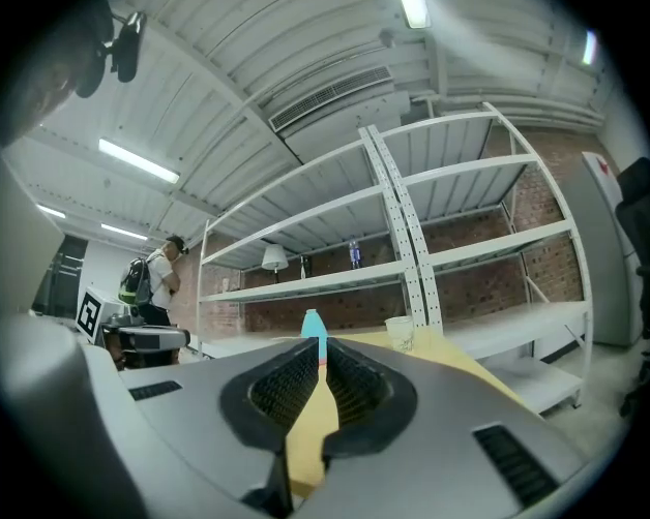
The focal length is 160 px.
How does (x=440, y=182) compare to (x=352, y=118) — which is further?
(x=352, y=118)

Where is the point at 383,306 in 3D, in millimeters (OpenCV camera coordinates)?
(482, 388, 1221)

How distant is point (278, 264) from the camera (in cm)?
121.7

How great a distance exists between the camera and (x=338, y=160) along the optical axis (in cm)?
102.3

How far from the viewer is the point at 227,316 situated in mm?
2035

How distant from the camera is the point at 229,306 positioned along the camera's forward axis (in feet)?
6.754

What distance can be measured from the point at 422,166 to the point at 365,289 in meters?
1.167

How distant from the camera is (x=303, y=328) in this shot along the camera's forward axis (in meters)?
0.393

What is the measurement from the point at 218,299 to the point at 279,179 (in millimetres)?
1136

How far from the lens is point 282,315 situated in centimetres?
163.9

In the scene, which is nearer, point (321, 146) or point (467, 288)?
point (467, 288)

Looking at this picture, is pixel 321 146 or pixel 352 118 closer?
pixel 352 118

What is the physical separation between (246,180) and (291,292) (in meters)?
2.255

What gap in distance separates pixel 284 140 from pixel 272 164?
0.571 m

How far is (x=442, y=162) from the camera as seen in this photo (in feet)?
3.343

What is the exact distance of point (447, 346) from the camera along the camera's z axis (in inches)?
12.14

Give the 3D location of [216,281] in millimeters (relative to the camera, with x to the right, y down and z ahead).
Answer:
(-1848, 382, 2351)
